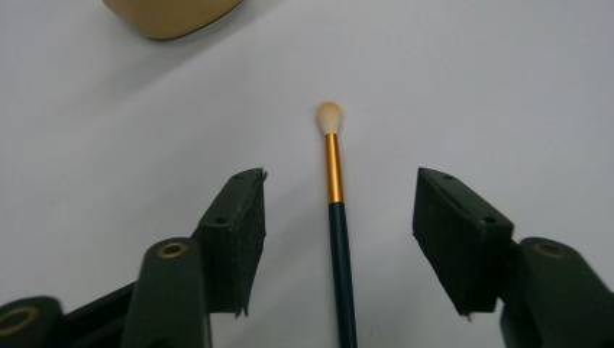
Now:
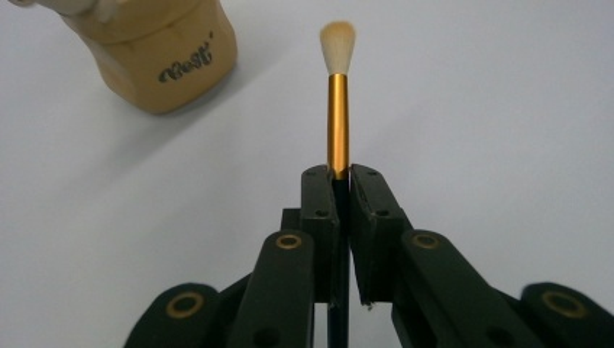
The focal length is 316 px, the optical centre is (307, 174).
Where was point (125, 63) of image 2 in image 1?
out of view
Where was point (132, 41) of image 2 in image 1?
out of view
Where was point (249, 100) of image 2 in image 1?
[263, 33]
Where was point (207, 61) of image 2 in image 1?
out of view
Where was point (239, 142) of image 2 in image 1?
[250, 76]
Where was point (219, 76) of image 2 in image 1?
[230, 1]
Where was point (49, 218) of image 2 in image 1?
[28, 146]
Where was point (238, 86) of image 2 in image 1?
[250, 17]
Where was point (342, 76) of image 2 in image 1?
moved
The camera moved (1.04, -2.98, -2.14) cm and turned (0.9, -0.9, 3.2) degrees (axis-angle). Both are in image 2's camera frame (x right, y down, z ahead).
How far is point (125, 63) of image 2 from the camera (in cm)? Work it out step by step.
Match in image 1: out of view, so can't triangulate
Depth by eye ≈ 16.3 cm
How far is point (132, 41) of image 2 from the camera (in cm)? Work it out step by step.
Match in image 1: out of view, so can't triangulate
Depth by eye ≈ 15.3 cm
